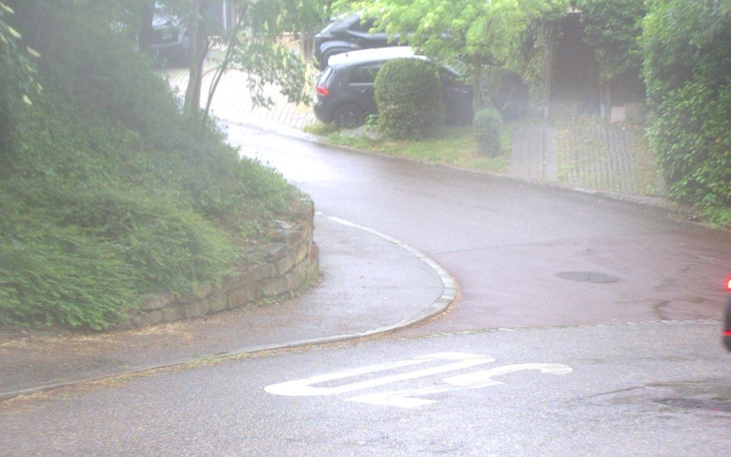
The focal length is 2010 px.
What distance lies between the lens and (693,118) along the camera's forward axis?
3244 centimetres

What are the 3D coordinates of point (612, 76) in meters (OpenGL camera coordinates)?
(4.80, 2.95, -39.29)

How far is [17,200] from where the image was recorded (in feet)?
65.5

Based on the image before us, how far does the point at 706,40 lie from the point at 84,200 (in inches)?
588

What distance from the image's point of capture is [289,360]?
678 inches

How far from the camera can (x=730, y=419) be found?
49.0 ft

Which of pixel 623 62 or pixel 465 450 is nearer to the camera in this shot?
pixel 465 450

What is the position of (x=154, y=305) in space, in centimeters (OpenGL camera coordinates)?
(-197, -71, -1875)

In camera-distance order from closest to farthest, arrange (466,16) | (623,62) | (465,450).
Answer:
1. (465,450)
2. (466,16)
3. (623,62)

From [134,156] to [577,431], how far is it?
31.8ft

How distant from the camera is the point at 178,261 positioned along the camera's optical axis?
63.8 feet

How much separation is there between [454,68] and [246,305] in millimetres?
17434

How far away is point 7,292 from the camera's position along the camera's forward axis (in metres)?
17.0

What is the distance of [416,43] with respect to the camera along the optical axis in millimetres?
37882

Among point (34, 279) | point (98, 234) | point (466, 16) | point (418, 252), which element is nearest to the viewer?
point (34, 279)

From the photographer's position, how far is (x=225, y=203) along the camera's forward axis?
73.9 feet

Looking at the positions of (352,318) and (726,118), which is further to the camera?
(726,118)

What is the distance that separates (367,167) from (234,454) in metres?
23.8

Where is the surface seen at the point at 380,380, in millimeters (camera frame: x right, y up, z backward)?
(120, -1196, -15898)

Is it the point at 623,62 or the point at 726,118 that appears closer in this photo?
the point at 726,118

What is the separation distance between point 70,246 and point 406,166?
17330mm

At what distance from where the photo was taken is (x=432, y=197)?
3200 cm

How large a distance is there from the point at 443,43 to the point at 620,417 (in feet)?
82.9
